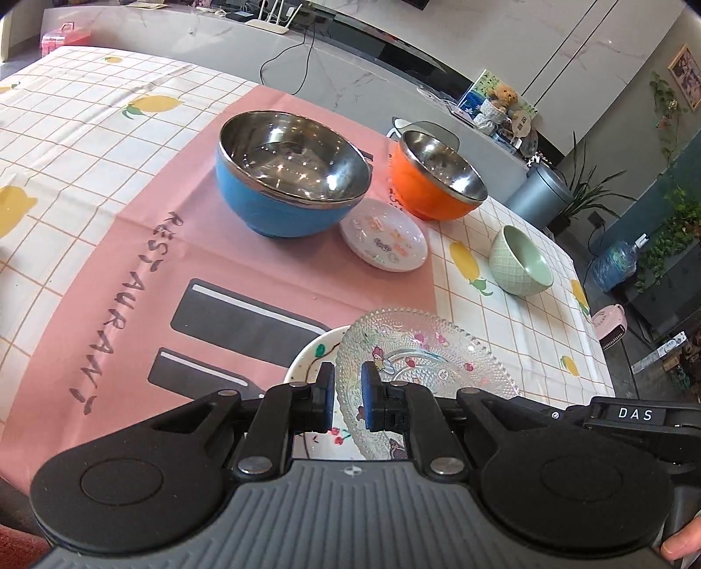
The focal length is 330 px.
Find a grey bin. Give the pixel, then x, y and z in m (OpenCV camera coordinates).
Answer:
(536,197), at (0.875, -0.445, 1.295)

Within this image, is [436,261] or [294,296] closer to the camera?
[294,296]

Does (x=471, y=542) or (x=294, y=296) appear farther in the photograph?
(x=294, y=296)

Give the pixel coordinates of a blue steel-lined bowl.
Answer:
(289, 184)

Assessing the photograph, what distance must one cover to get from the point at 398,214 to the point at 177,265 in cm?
22.6

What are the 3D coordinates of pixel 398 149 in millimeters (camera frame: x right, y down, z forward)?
(54, -160, 334)

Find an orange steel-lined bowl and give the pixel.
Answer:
(438, 175)

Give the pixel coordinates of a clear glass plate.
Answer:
(420,363)

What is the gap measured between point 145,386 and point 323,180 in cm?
21.4

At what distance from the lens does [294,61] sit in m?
1.147

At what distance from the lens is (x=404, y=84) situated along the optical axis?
126.6cm

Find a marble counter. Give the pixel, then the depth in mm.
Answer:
[245, 48], 1100 mm

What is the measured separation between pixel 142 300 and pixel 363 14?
1638 millimetres

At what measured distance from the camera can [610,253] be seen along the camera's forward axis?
1.769m

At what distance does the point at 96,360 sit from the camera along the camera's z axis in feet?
0.479

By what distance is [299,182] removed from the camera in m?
0.258

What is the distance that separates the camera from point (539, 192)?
127.5cm

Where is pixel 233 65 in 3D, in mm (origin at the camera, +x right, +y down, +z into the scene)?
(-538, -1049, 1166)

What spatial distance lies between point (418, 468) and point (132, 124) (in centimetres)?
39.4

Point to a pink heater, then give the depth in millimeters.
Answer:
[611,326], 1181 millimeters

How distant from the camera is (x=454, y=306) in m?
0.314

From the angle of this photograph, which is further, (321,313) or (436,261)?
(436,261)

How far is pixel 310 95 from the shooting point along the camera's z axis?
1274 millimetres
